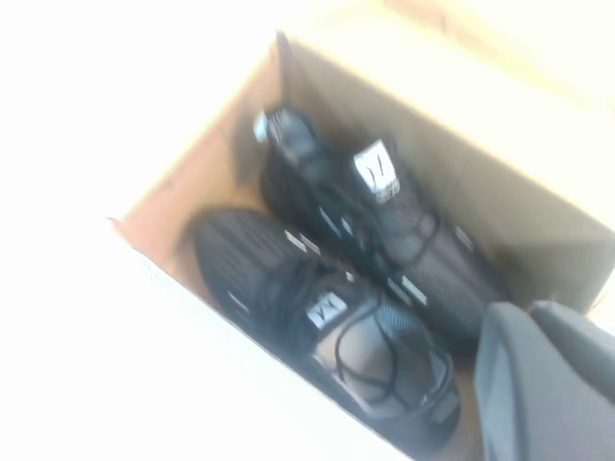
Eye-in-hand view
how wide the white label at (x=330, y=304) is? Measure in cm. 2.5
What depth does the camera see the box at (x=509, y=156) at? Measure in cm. 43.4
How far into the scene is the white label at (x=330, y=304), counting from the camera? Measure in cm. 41.8
